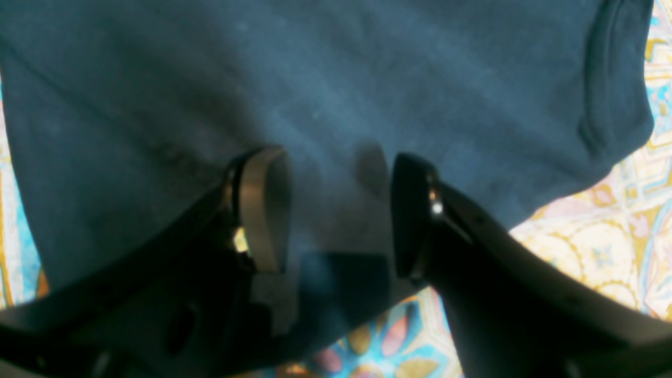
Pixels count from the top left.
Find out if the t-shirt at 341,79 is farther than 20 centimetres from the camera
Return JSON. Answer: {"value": false}
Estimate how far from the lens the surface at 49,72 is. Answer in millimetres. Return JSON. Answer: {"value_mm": 109}
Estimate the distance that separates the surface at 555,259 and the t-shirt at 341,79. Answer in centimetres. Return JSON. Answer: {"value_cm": 12.7}
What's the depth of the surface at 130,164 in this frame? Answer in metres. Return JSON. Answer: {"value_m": 0.108}
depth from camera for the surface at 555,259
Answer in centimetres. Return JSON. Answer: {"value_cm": 13.3}
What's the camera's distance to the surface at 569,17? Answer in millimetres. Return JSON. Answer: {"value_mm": 146}
